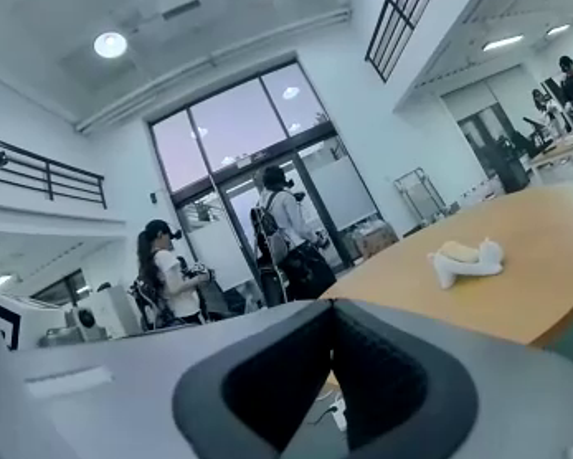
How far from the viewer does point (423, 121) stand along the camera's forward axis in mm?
3552

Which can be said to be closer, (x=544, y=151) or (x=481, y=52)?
(x=544, y=151)

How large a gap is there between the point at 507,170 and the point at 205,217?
17.387ft

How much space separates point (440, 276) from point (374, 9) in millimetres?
4389

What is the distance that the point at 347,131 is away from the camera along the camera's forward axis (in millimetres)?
3764

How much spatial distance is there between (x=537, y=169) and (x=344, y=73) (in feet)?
11.296

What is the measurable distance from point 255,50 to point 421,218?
4245 mm

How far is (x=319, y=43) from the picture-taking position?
12.440ft

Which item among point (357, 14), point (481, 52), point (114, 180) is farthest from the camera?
point (114, 180)

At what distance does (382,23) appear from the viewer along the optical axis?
2.786 metres

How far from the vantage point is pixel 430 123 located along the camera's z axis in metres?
3.532

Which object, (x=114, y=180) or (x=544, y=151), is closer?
(x=544, y=151)

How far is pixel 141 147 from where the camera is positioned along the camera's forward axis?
419.8 centimetres

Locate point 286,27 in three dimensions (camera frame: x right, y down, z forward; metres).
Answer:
(-0.155, -3.547, 3.539)

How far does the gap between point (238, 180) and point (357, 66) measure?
2.976 metres

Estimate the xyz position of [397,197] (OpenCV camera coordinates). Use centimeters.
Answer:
(173.8, -47.5, 362.9)

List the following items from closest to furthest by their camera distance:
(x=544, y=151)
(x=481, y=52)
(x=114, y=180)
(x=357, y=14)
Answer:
1. (x=544, y=151)
2. (x=481, y=52)
3. (x=357, y=14)
4. (x=114, y=180)

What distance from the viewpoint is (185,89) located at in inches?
158.93

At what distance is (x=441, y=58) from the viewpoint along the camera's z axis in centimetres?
261.7

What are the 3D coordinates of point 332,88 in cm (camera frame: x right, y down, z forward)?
(73.9, -244.0, 378.6)

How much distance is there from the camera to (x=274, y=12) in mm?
3344

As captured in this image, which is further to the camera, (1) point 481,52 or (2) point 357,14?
(2) point 357,14

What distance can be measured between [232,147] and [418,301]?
167.20 inches
